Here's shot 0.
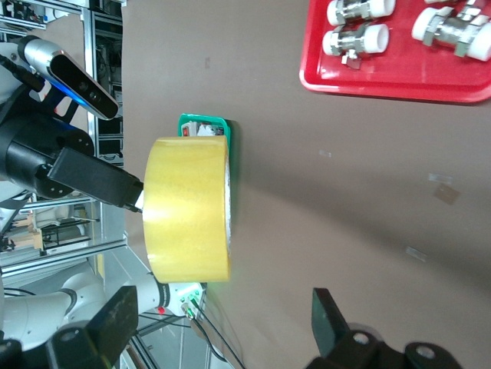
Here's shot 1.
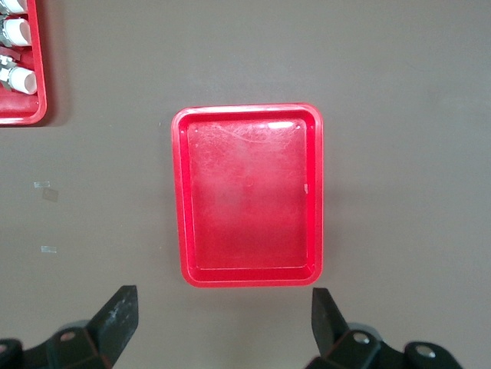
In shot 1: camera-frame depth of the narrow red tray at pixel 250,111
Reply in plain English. 52.2 centimeters or so.
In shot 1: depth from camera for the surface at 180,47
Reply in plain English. I'd estimate 53.1 centimeters.
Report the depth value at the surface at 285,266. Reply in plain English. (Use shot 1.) Depth: 58.1 centimeters.
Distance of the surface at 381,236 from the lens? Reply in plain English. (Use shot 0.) Approximately 53.9 centimeters.
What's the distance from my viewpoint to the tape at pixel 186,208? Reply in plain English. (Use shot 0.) 27.9 centimeters from the camera.
